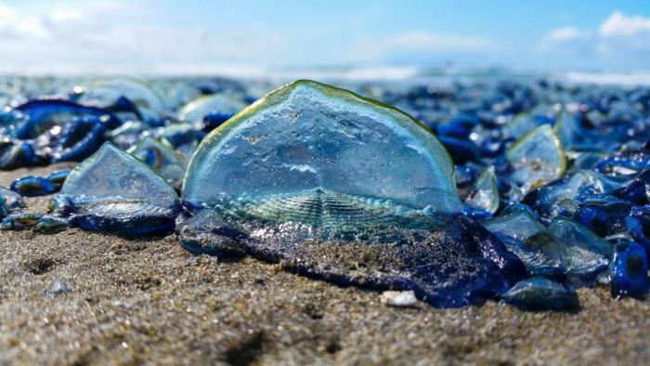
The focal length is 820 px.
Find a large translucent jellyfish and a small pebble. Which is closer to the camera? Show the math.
Large translucent jellyfish: at (342, 198), depth ≈ 14.9 cm
Small pebble: at (399, 298), depth ≈ 12.7 cm
Compare the depths: 12.7 < 14.9
Answer: small pebble
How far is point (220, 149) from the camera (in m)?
0.154
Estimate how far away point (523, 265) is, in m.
0.137
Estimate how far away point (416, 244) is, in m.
0.140
